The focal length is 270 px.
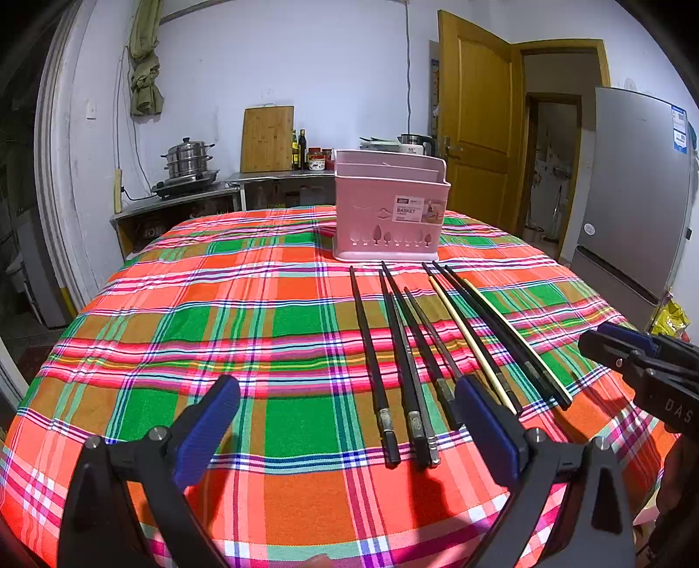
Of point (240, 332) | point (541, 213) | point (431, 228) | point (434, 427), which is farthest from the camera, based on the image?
point (541, 213)

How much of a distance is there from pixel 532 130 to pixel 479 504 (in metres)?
3.782

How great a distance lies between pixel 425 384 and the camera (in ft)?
0.574

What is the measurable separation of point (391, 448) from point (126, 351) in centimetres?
23.4

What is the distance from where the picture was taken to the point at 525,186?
8.512 ft

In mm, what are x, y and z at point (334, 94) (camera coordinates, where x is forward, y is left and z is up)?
(1356, 73, 1319)

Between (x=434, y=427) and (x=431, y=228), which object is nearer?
(x=434, y=427)

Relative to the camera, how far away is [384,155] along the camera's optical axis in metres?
0.354

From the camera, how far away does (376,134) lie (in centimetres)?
156.3

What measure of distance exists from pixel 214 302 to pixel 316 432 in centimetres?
17.3

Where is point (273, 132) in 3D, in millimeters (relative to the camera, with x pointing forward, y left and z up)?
(1356, 437, 1016)

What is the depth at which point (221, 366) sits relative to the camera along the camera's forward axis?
0.182 meters

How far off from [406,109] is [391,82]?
0.752 ft

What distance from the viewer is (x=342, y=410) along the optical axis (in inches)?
6.18

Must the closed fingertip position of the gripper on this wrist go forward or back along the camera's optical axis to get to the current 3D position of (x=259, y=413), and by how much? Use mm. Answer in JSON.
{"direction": "forward", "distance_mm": 21}

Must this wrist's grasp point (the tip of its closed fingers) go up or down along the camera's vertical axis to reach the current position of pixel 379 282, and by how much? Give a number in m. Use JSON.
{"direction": "up", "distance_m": 0.054}

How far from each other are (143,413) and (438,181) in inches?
16.18

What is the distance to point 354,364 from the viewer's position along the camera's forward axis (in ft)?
0.627

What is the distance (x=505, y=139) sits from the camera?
4.660 feet

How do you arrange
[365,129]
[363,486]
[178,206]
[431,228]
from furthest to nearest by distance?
1. [365,129]
2. [178,206]
3. [431,228]
4. [363,486]

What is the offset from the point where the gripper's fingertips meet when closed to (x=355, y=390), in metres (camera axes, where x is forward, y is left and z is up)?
(0.040, -0.007, -0.025)

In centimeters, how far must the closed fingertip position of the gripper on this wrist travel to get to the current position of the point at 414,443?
6.1

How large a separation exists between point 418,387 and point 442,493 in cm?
7.4

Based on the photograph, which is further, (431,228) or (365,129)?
(365,129)

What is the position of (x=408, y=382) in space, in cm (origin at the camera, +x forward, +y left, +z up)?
(17.3, -4.2, -5.6)

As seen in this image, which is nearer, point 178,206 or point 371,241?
point 371,241

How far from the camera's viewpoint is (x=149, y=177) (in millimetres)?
1268
